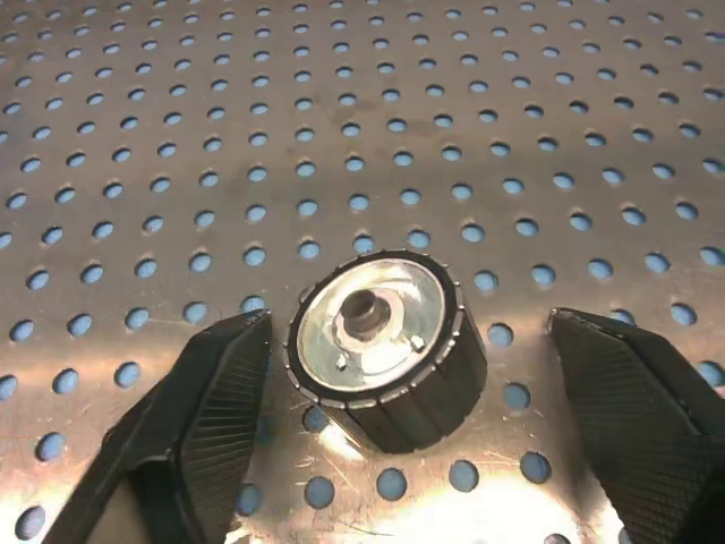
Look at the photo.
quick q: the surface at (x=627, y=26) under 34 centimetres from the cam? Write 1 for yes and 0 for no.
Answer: 1
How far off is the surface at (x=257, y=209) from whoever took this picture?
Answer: 13.9 centimetres
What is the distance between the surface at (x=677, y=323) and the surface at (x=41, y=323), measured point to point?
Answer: 16.7 centimetres
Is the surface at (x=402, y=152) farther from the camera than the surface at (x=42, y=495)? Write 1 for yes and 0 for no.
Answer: 1
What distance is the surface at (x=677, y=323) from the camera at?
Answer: 11.0 centimetres
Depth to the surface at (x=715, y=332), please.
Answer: 10.8 centimetres
